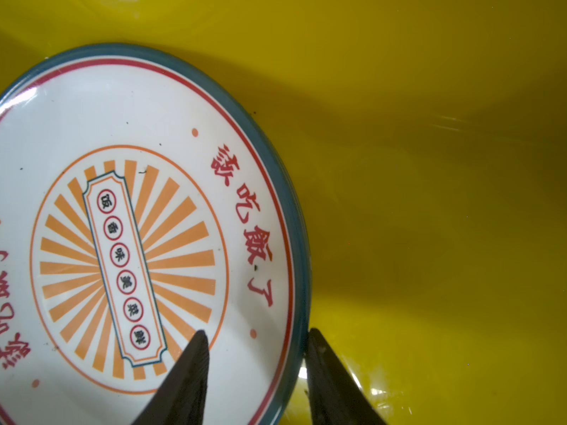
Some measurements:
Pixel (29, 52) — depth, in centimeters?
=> From the lens, pixel (29, 52) is about 12.2 centimeters away.
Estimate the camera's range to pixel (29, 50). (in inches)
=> The distance between the lens and pixel (29, 50) is 4.8 inches.
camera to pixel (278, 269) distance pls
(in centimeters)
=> Looking through the camera, pixel (278, 269) is about 9.8 centimeters away.
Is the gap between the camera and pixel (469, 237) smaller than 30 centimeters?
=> Yes.
